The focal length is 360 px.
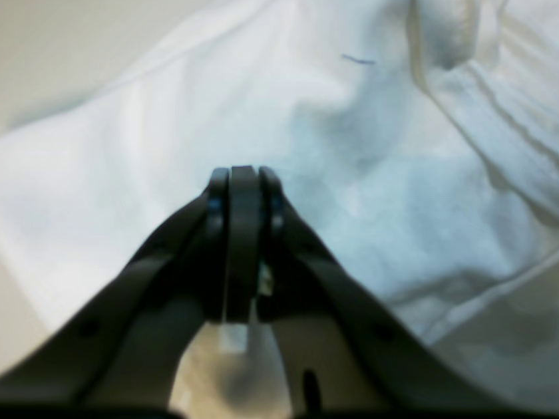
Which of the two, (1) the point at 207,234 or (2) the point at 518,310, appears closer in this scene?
(1) the point at 207,234

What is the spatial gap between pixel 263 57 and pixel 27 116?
3.93 inches

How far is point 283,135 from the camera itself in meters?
0.143

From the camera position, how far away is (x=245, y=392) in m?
0.152

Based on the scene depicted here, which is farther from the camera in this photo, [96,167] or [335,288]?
[96,167]

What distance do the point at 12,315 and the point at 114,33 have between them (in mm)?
126

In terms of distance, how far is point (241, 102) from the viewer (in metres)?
0.143

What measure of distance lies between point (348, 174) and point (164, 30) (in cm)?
9.6

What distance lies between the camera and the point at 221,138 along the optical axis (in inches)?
5.59

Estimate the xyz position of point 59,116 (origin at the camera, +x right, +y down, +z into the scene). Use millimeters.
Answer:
(-89, -38, 138)

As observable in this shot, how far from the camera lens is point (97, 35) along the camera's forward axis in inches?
5.58

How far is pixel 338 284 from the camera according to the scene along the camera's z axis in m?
0.076

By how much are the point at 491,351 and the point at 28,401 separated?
180 millimetres

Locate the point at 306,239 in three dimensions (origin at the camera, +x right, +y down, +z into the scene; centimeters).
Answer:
(0.6, 0.7, 9.0)

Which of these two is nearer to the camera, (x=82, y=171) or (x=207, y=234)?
(x=207, y=234)

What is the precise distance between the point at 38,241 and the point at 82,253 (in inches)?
0.76

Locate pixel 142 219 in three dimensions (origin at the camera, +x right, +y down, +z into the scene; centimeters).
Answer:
(-5.4, 0.4, 13.7)

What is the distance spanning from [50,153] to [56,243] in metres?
0.036

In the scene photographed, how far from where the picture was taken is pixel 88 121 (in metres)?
0.138

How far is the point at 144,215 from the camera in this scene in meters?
0.137

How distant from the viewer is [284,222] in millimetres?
95
